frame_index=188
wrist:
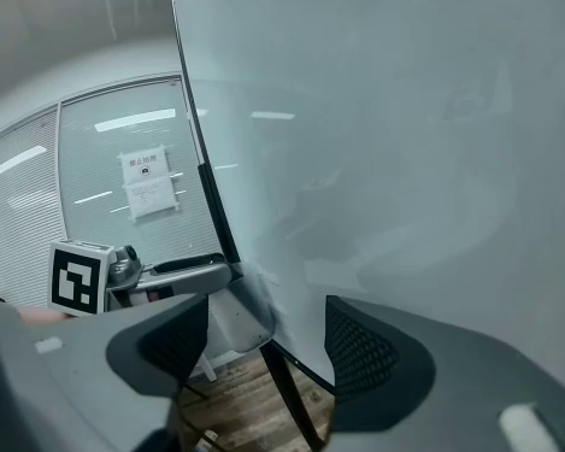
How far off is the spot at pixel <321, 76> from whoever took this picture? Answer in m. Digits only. 0.077
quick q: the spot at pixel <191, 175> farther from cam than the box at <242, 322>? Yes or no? Yes.
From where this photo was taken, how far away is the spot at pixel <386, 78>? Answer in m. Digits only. 0.056
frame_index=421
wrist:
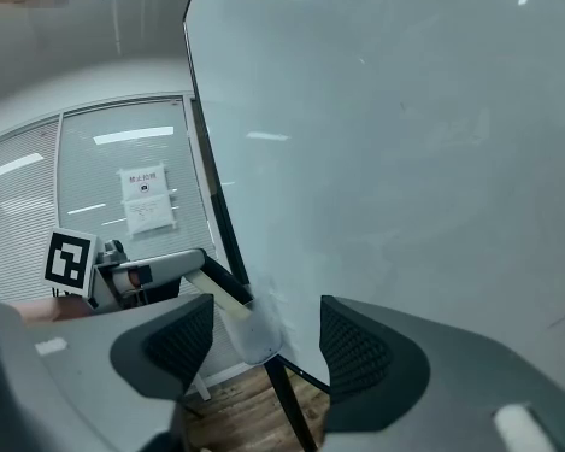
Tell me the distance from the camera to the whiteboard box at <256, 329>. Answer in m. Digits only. 0.224
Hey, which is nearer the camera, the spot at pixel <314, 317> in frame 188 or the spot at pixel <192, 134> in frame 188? spot at pixel <314, 317> in frame 188
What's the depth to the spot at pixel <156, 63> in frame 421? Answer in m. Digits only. 1.106
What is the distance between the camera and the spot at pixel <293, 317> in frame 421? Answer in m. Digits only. 0.225
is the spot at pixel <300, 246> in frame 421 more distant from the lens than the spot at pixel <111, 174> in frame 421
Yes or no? No.
